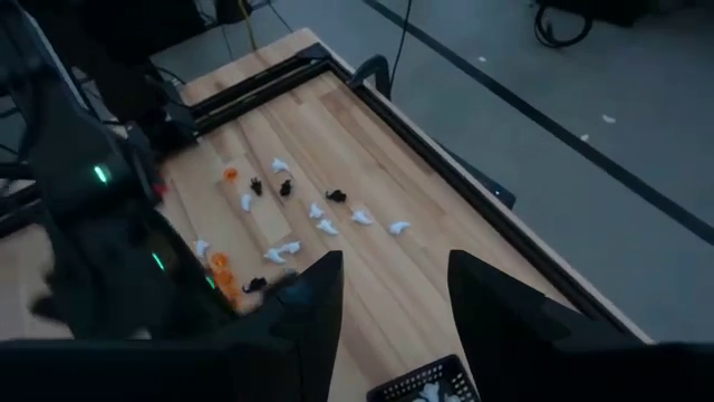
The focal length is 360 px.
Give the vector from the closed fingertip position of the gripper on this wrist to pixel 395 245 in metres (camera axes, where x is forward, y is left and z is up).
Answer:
(0.442, -0.044, -0.046)

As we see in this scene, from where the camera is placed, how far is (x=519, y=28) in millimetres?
2187

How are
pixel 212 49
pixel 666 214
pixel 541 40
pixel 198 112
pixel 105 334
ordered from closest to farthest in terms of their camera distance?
pixel 105 334 < pixel 198 112 < pixel 666 214 < pixel 541 40 < pixel 212 49

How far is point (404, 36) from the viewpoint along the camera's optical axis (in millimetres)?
2277

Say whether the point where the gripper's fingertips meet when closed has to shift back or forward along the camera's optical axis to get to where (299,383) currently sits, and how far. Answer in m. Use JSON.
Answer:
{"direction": "back", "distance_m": 0.048}

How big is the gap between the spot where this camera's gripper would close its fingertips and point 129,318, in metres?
0.207

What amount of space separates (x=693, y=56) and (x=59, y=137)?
2.648m

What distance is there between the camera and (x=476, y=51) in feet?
6.921

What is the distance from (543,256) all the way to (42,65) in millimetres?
583

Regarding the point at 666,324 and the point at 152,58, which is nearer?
the point at 666,324

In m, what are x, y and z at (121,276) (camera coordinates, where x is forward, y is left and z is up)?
(0.234, 0.155, -0.048)

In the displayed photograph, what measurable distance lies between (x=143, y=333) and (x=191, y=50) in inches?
103.45

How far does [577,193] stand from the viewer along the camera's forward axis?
1.526 meters

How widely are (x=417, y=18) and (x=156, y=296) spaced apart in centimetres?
253.1

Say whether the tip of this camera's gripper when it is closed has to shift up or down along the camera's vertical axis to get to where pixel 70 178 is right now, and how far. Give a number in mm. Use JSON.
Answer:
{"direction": "up", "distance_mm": 36}

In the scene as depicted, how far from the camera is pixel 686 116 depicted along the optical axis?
167.7 centimetres

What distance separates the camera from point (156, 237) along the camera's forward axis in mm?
266

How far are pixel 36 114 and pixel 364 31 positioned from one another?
7.675 feet

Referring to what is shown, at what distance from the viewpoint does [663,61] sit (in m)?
1.892

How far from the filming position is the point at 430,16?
237.0cm

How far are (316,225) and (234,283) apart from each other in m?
0.151

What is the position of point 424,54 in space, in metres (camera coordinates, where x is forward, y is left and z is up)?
(2.155, -0.387, 0.881)

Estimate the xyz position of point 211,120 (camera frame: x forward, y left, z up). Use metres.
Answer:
(0.733, 0.299, 0.167)

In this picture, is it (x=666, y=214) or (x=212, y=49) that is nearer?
(x=666, y=214)

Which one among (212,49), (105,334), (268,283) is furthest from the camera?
(212,49)

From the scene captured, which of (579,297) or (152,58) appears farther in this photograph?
(152,58)

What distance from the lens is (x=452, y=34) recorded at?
2.233 m
